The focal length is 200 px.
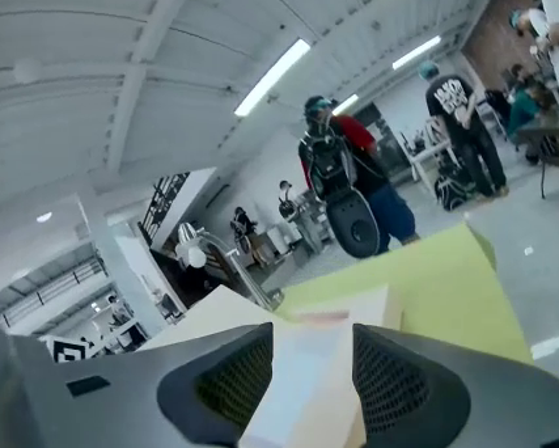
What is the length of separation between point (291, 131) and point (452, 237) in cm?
459.6

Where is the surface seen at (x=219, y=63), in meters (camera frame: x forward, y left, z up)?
(1.945, 0.751, 1.835)

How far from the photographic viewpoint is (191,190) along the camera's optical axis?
188.91 inches

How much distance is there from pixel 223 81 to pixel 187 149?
142.1 cm

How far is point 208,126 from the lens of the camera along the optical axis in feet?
9.893

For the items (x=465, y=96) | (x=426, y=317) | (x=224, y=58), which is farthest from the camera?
(x=224, y=58)

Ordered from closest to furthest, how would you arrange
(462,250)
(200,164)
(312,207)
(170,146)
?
(462,250) → (170,146) → (200,164) → (312,207)

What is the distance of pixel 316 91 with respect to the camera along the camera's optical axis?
3664 mm

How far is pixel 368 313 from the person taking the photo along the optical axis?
246mm

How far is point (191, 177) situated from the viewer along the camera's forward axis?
4654 millimetres

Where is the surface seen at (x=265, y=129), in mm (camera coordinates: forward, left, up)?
(4141, 352, 2062)

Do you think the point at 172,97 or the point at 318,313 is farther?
the point at 172,97

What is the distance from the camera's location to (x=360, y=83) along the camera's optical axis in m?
3.828

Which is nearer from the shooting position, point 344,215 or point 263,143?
point 344,215

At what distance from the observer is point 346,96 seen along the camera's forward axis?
410.6 cm

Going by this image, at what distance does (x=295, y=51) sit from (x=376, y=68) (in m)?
3.070

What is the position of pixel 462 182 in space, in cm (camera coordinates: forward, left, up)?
(183.3, -227.0, 56.1)

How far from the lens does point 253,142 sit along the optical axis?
4419mm

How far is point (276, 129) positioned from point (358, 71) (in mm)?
2255

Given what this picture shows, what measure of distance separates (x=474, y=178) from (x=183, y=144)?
13.322 ft

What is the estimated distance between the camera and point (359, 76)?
12.386ft

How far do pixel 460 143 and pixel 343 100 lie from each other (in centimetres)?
337.7

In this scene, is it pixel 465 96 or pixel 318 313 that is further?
pixel 465 96
